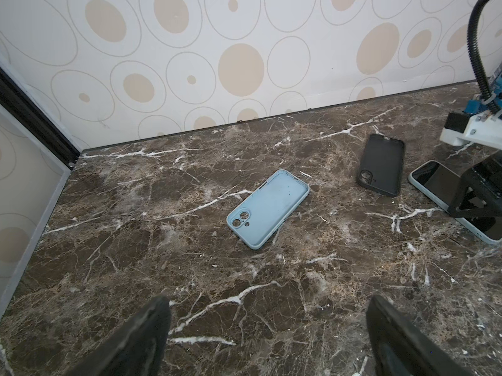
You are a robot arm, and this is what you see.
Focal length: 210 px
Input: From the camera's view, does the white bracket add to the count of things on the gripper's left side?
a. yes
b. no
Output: b. no
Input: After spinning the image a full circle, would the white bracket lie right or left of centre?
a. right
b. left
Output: a. right
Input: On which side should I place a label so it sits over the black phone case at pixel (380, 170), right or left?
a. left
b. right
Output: b. right
